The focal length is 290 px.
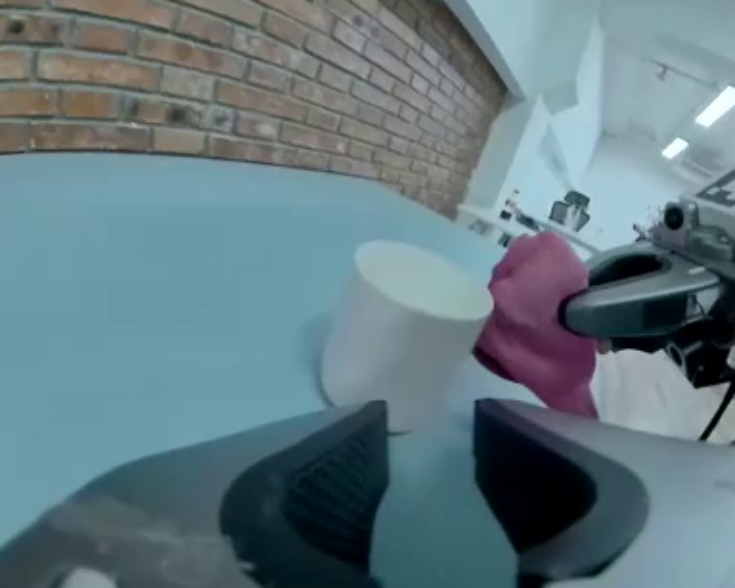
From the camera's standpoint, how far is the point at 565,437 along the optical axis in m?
0.069

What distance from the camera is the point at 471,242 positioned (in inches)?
25.32

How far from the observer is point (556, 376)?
16.8cm

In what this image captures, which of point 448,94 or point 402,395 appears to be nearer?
point 402,395

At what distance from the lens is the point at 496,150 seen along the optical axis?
1361mm

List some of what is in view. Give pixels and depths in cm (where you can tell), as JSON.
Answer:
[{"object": "mug", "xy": [397, 332], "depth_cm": 13.7}, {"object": "brick wall", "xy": [144, 46]}]

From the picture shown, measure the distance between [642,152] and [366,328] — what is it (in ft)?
18.203

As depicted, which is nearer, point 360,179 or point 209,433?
point 209,433

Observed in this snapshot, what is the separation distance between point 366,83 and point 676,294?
0.891m

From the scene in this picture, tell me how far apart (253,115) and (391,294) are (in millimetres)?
671

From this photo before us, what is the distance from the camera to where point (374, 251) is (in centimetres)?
15.9

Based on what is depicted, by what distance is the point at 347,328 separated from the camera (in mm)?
156

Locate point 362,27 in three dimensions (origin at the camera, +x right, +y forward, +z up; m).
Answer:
(-0.042, 0.594, 0.707)

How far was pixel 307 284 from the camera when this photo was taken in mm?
303

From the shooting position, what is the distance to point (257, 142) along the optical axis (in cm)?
63.4

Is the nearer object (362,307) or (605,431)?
(605,431)

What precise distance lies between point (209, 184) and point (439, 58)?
925 mm

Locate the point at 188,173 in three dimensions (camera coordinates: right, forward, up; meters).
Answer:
(-0.327, 0.463, 0.204)
